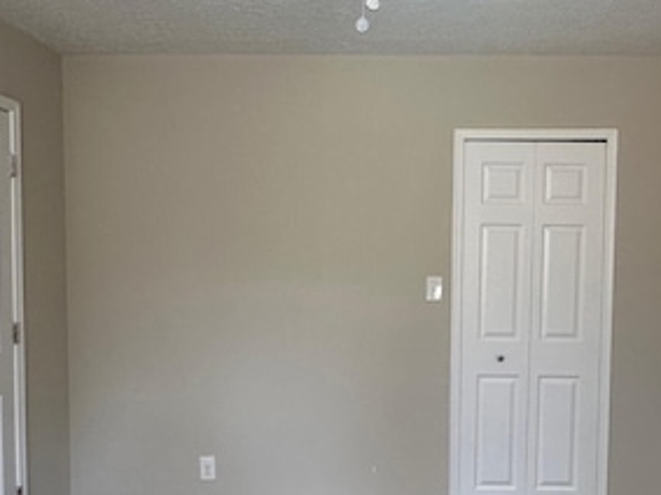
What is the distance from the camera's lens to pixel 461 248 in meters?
3.15

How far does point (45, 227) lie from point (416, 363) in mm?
1887

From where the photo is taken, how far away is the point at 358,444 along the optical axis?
3175 millimetres

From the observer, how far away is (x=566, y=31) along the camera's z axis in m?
2.75

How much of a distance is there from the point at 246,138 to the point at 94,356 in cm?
133

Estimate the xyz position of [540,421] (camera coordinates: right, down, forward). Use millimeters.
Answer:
(1077, 890, 3156)

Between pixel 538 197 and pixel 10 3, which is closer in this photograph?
pixel 10 3

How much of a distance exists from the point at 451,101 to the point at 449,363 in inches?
51.1

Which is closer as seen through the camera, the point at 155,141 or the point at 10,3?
the point at 10,3

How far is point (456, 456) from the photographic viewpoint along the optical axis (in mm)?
3162

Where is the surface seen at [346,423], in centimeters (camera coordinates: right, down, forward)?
(9, 89, 318)

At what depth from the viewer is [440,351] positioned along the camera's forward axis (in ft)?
10.4

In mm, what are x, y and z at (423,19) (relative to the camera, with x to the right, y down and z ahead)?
(387, -913, 2602)

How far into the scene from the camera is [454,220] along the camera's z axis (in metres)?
3.14

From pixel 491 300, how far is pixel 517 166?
673 mm

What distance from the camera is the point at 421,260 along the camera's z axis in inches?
124

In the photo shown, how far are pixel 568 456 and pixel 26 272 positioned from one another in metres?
2.74

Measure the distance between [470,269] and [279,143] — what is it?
1.14 m

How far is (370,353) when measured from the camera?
10.4 ft

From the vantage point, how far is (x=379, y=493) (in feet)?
10.4
